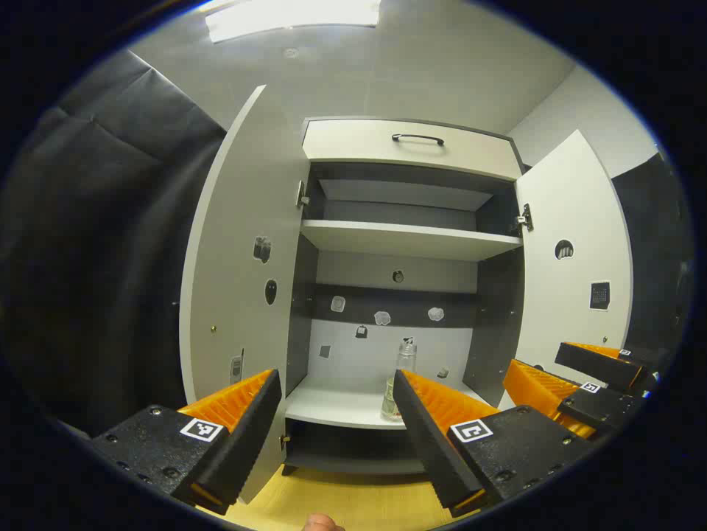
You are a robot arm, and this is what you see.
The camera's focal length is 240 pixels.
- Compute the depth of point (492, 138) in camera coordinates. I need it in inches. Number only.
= 17.0
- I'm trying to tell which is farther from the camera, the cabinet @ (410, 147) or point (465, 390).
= point (465, 390)
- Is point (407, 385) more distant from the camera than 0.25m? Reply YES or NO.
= NO.
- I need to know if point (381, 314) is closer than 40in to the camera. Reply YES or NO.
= YES.
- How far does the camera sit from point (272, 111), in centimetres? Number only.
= 23.7
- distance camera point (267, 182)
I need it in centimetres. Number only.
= 26.9
